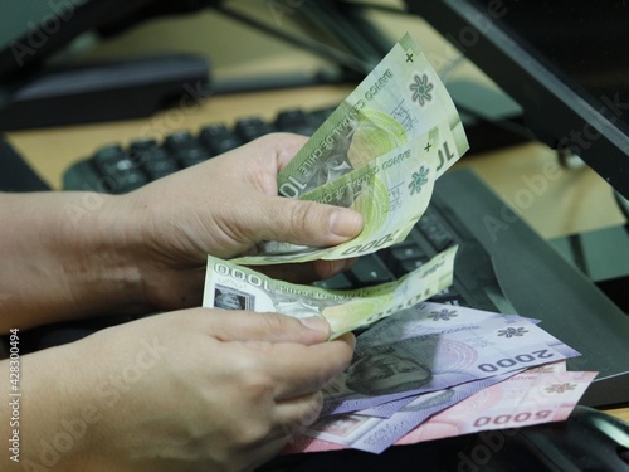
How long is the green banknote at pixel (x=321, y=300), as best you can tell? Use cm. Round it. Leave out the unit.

11

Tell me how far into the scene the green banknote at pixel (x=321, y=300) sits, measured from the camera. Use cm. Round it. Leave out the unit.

74

